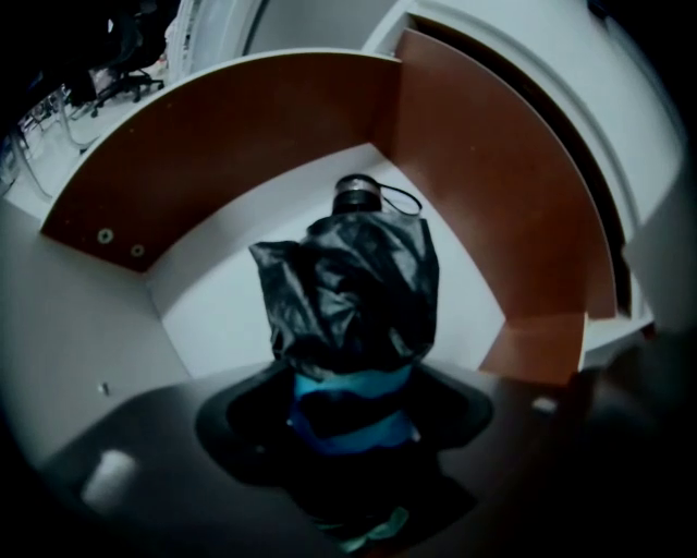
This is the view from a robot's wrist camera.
Prompt: Which is nearer to the camera, would you say: the spot at pixel x=440, y=325 or the spot at pixel x=255, y=355?
Response: the spot at pixel x=255, y=355

Prompt: Tell me the distance between the camera and the spot at pixel x=440, y=145. (in m) A rough figure will do.
Response: approximately 0.11 m

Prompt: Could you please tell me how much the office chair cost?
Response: I'm sorry, but the photo can't show what the chair cost.

Prompt: Depth to the spot at pixel x=249, y=168, please. (in m) A rough figure will do.
Response: approximately 0.10 m

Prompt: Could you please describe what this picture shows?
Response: A wide-angle view looks into a white-bottomed enclosure with reddish-brown panels, where a wrinkled black covering and a dark cap with a loop sit above a dark gripper with blue parts, with an office chair in the background.

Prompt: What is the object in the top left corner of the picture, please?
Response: It is a dark office chair on a wheeled base.

Prompt: Please report the distance between the lens and the thin strap located at x=402, y=199. (in m) A rough figure will do.
Response: approximately 0.15 m

